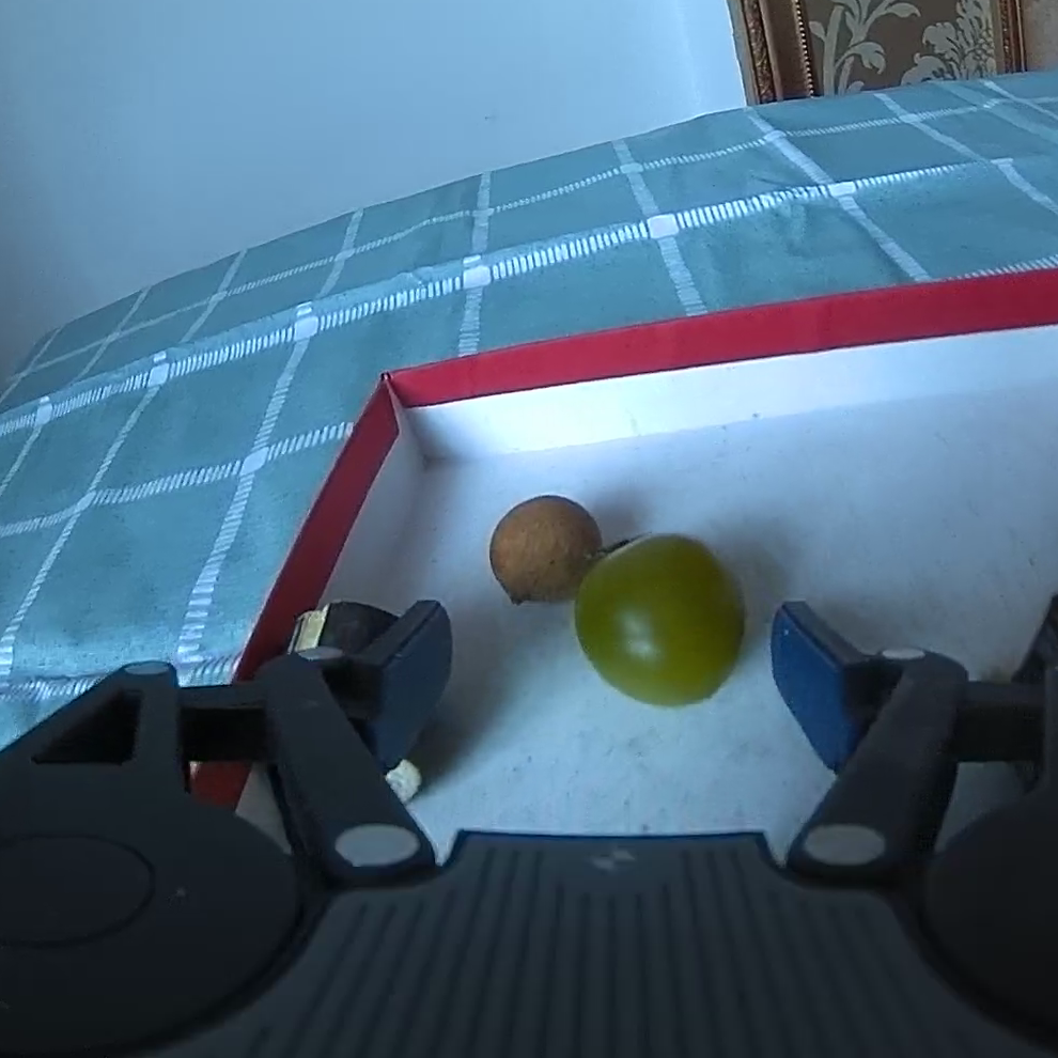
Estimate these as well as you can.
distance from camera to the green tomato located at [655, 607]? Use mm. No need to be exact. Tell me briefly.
151mm.

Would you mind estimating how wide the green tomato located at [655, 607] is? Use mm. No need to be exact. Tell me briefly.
Close to 34mm.

